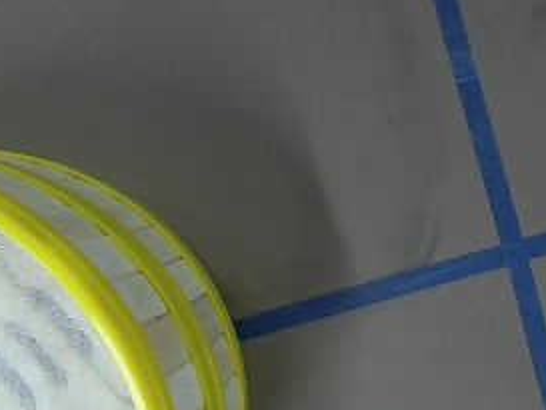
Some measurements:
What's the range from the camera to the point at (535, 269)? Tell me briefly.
38.7 centimeters or so.

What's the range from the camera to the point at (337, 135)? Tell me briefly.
39.7 centimeters or so.

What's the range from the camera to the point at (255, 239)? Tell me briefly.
40.4 centimeters or so.

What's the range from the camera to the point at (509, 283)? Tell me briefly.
38.8 centimeters or so.

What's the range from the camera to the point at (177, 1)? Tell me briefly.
40.5 centimeters or so.

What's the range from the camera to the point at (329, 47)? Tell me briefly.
39.7 centimeters or so.

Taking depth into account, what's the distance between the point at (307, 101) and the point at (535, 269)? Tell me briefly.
approx 12.1 centimeters

